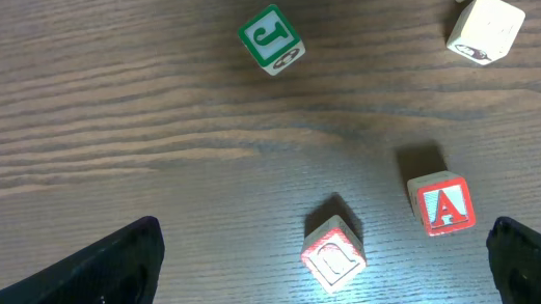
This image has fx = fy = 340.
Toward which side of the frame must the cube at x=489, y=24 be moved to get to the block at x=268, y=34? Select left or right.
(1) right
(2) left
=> 2
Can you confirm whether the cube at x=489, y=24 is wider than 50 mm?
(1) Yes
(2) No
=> 2
